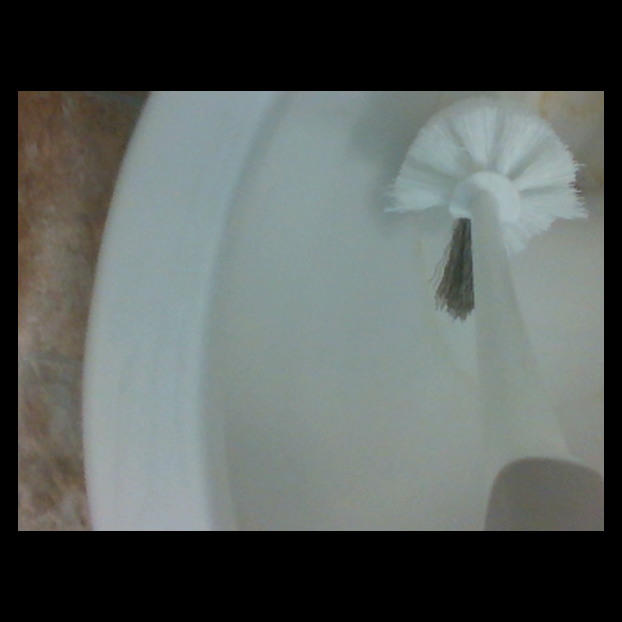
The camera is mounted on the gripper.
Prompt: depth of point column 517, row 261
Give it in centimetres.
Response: 50.3cm

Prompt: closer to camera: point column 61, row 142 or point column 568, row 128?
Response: point column 568, row 128

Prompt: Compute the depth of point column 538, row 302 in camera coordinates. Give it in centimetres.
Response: 49.4cm

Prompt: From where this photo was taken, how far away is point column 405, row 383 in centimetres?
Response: 44.9cm

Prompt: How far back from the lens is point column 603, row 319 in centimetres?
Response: 49.0cm

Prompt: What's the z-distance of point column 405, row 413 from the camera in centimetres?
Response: 44.5cm

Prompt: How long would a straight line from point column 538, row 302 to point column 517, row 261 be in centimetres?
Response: 2.5cm

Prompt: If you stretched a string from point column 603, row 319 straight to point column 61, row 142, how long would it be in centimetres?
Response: 44.8cm

